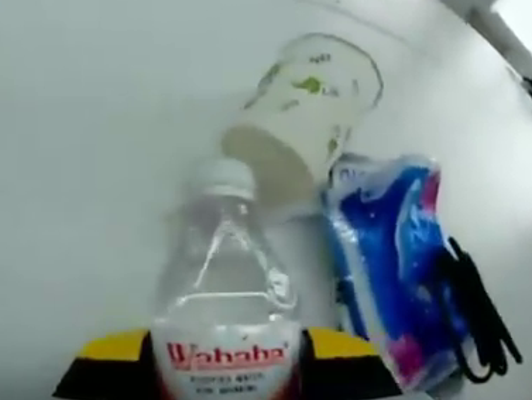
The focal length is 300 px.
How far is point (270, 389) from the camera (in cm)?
8.0
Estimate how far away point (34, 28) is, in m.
0.179
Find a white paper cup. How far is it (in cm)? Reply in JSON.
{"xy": [292, 130], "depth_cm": 12.8}
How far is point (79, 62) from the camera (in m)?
0.176
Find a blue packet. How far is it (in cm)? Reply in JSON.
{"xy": [383, 226], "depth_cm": 15.0}
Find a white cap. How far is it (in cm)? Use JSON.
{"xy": [226, 167], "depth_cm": 12.7}
